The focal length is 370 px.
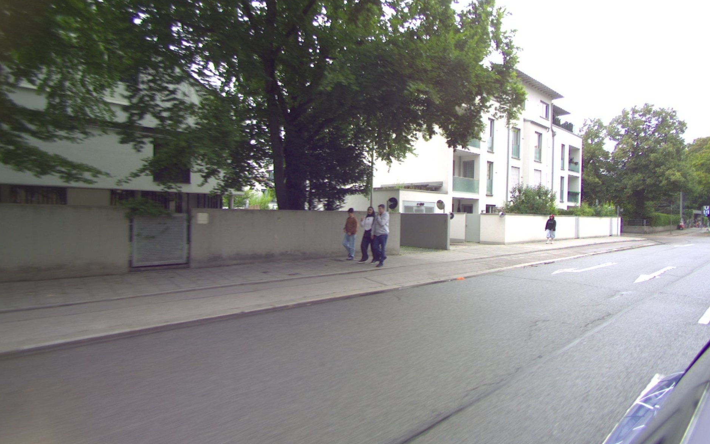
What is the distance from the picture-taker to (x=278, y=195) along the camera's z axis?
12.6 meters

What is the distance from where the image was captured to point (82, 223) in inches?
305

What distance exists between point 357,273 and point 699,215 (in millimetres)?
89084

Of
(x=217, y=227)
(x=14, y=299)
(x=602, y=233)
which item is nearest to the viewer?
(x=14, y=299)

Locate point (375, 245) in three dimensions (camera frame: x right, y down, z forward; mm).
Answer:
(585, 669, 10957)

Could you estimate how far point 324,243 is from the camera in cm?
1202

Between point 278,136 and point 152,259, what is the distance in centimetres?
528

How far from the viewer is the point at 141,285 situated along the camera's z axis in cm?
710

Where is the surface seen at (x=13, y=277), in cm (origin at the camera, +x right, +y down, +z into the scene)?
(-656, 103, 708)

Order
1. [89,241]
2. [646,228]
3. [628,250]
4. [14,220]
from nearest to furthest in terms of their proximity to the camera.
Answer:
1. [14,220]
2. [89,241]
3. [628,250]
4. [646,228]

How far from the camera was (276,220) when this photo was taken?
1082 cm

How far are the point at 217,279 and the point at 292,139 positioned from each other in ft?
21.1

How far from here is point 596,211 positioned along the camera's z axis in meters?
30.5

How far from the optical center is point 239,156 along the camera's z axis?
1114 centimetres

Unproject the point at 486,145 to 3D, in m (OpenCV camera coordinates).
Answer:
(8.81, -4.93, 25.23)

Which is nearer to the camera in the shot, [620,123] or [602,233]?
[602,233]

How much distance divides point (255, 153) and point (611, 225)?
3298 centimetres

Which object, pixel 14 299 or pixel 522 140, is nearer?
pixel 14 299

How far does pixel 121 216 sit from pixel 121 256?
872mm

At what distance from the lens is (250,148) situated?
36.0 ft

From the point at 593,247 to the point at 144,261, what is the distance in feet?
70.3

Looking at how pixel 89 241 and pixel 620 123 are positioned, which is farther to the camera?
pixel 620 123

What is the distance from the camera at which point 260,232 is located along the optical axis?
1052 centimetres
